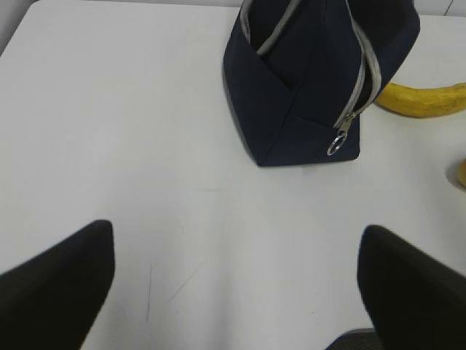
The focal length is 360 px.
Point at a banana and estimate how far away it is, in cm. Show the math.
Pixel: (408, 101)
Endpoints: (421, 89), (421, 117)
Apparent size = 117 - 89 = 28 px
Real size ≈ 3.9 cm
Distance = focal length * real size / apparent size = 360 * 3.9 / 28 = 50.1 cm
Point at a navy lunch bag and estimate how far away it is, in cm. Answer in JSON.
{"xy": [308, 63], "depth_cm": 33.9}
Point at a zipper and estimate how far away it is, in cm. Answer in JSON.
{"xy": [369, 60], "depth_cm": 31.9}
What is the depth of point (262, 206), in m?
0.411
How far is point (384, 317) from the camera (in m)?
0.094
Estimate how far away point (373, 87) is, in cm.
32.6
